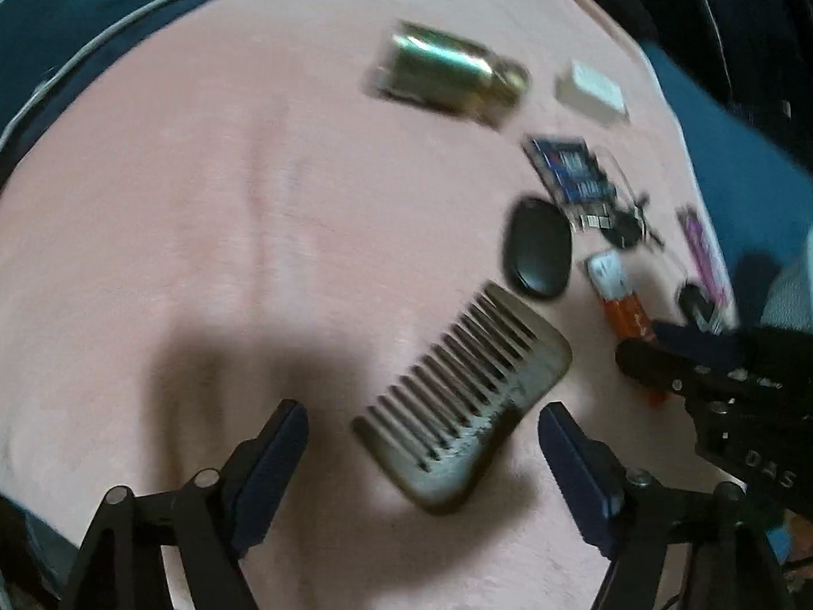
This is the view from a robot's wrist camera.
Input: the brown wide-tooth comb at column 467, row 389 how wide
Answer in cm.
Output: 4.7 cm
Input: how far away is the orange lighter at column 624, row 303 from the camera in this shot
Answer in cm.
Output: 15.7 cm
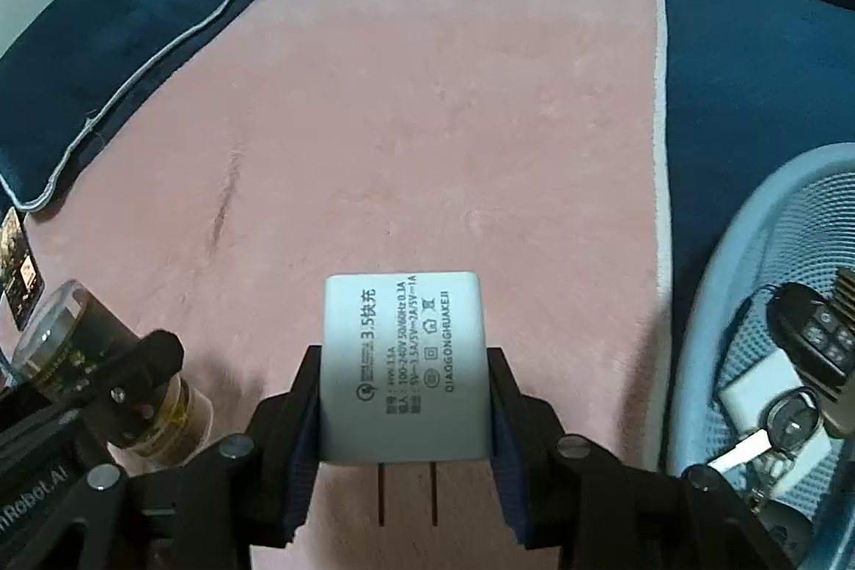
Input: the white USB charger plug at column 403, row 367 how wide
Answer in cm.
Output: 4.0 cm
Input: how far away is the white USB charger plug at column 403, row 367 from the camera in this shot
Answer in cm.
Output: 10.4 cm
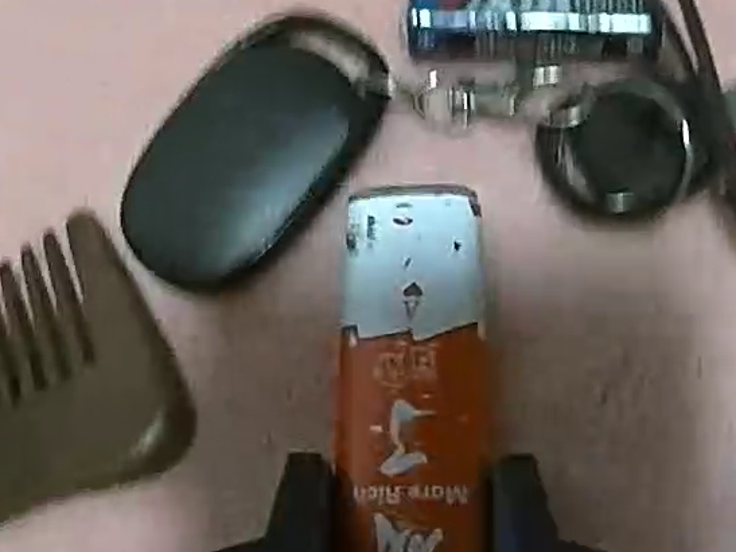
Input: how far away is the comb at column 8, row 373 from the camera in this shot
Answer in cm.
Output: 14.4 cm
